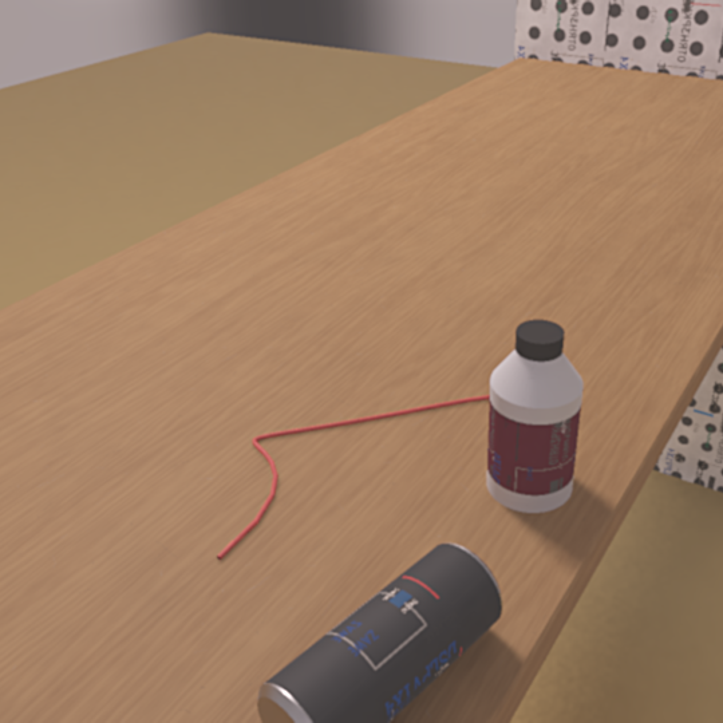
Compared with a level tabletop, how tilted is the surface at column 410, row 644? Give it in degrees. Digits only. 41
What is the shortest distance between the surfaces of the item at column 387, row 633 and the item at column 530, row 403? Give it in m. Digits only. 0.087
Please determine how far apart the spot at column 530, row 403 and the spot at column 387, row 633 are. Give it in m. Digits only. 0.172
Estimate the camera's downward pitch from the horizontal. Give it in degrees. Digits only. 32
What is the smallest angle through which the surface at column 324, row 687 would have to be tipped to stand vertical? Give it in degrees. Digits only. 73
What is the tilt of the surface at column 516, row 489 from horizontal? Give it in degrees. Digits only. 89
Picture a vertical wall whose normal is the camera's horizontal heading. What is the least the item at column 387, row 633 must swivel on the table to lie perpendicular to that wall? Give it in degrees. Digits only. 48
